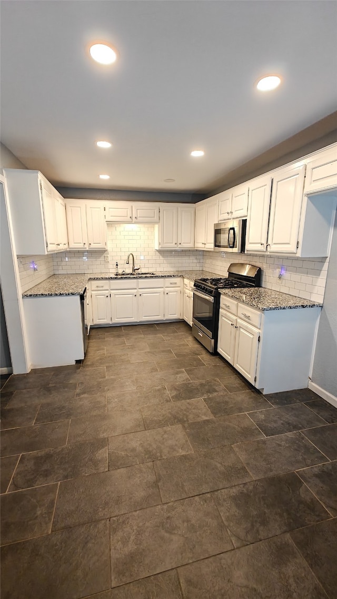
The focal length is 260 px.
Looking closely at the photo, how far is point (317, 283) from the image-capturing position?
2.57 metres

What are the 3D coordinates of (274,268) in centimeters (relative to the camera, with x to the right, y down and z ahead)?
(131, -38, 320)

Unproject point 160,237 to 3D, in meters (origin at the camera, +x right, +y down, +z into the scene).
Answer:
(-0.14, -1.16, 4.86)

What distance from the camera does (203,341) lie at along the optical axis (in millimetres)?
3816

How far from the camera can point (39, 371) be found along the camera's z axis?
125 inches

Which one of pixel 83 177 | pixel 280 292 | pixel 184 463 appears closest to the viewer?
pixel 184 463

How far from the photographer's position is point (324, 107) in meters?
1.94

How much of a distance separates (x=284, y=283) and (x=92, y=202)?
11.1 feet

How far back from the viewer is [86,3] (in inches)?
42.9

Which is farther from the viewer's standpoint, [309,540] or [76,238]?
[76,238]

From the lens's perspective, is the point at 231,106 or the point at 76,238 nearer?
the point at 231,106

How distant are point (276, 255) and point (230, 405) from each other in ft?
5.31

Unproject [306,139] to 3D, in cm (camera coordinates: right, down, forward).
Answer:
(134, -156, 253)

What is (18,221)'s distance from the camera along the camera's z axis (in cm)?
281

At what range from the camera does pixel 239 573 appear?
123 centimetres

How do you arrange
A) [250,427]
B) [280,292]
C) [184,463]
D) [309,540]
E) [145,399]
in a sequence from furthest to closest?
1. [280,292]
2. [145,399]
3. [250,427]
4. [184,463]
5. [309,540]

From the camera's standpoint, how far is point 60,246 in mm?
3795

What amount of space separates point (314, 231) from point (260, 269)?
3.67 feet

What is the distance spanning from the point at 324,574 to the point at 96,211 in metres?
4.80

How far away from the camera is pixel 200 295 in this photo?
12.5 ft

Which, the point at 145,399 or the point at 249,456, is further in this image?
the point at 145,399

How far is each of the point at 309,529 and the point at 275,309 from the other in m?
1.58

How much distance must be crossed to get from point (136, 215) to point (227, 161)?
2.04 m
